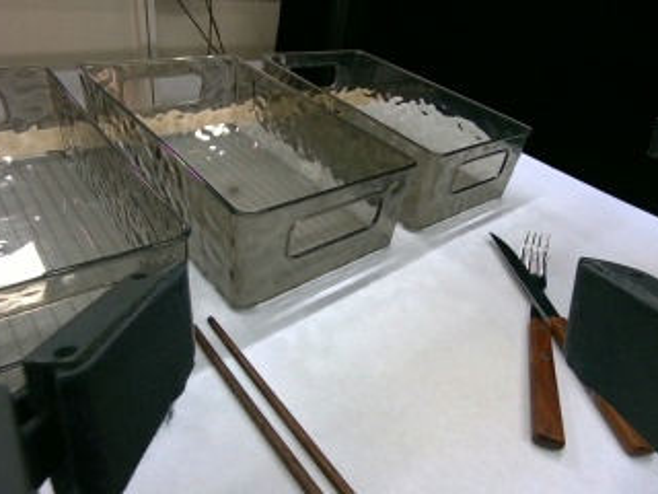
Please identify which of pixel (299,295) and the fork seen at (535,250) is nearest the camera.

Should be pixel (299,295).

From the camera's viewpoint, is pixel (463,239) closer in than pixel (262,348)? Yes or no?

No

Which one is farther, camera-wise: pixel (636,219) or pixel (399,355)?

Pixel (636,219).

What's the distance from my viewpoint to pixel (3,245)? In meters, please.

The camera is 0.30m from pixel (3,245).

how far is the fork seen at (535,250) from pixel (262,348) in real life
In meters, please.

About 0.27m.

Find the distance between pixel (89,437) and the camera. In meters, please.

0.06m.

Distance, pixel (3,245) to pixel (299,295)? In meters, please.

I'd say 0.20m.

